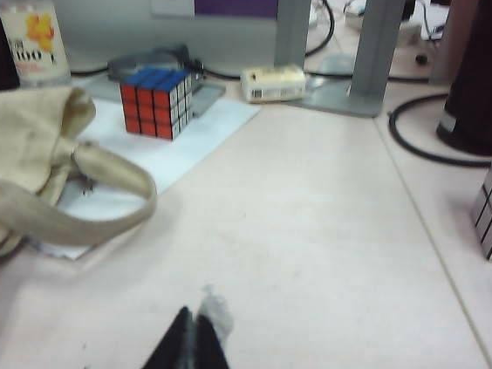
Input: lateral delta fingertips to the bag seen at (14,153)
Output: The side offset from the fingertips to the bag works out to 17.5 centimetres left.
Input: How far must you still advance to be level with the bag?
Output: To be level with the bag, the gripper must still advance 22.0 centimetres.
Input: Camera distance of the strap seen at (18,208)?
Output: The estimated depth of the strap seen at (18,208) from the camera is 27.1 centimetres.
